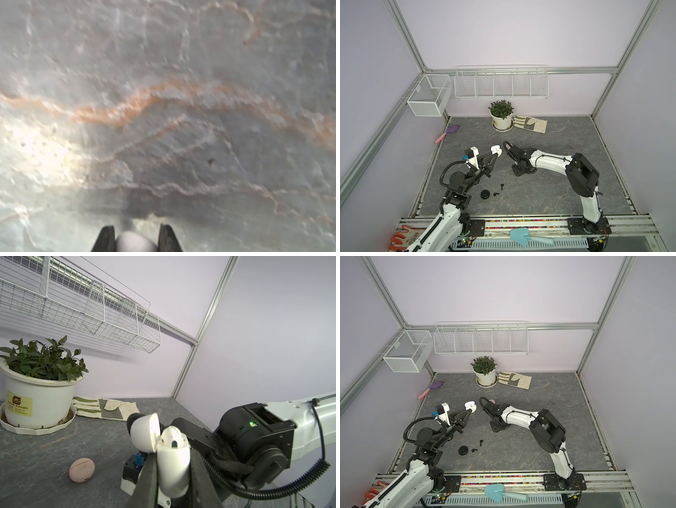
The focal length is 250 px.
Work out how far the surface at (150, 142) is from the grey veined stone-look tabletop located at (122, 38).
Around 0.039 m.
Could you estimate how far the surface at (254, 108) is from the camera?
Around 0.100 m.
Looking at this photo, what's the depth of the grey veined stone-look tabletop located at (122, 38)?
Around 0.087 m.
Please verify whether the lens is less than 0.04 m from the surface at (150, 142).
No.
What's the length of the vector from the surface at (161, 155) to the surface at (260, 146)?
Around 0.039 m.
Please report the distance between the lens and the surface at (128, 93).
Around 0.093 m.
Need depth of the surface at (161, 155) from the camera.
Around 0.102 m.
